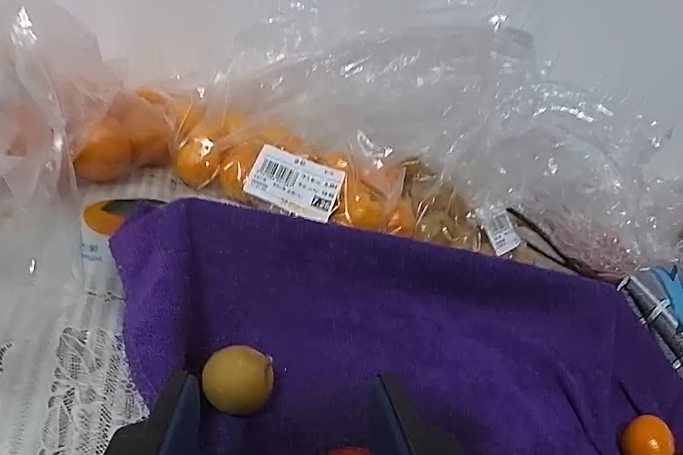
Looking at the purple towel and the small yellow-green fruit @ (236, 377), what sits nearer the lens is the small yellow-green fruit.
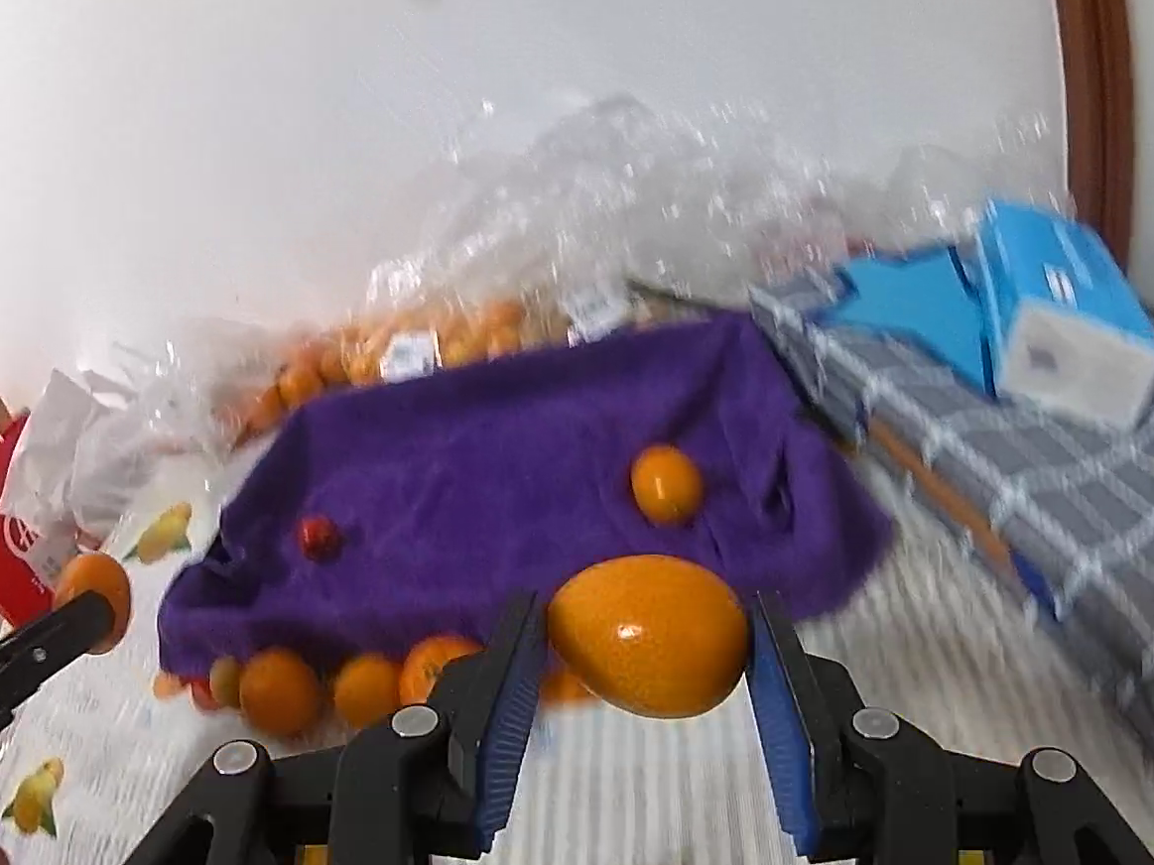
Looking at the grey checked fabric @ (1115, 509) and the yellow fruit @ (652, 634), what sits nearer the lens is the yellow fruit.
